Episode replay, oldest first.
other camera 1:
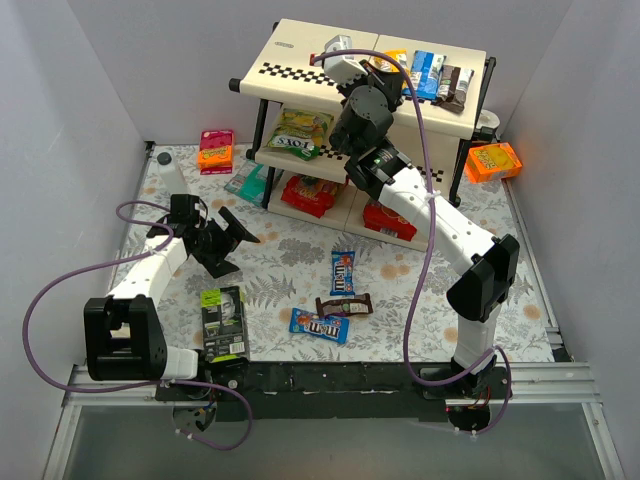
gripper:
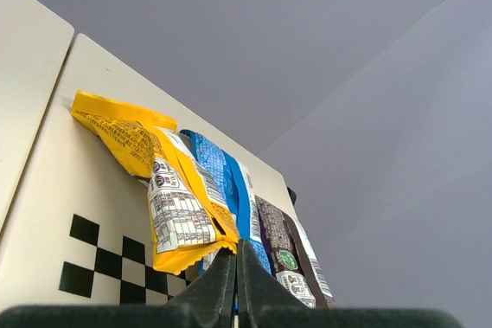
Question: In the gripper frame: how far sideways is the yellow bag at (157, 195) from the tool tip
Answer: 0.031 m left or so.

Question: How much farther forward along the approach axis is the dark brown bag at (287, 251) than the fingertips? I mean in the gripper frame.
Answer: Estimated 0.046 m.

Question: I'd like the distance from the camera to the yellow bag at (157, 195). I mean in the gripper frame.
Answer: Looks like 0.134 m.

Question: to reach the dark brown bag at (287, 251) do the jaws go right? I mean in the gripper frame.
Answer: Yes.

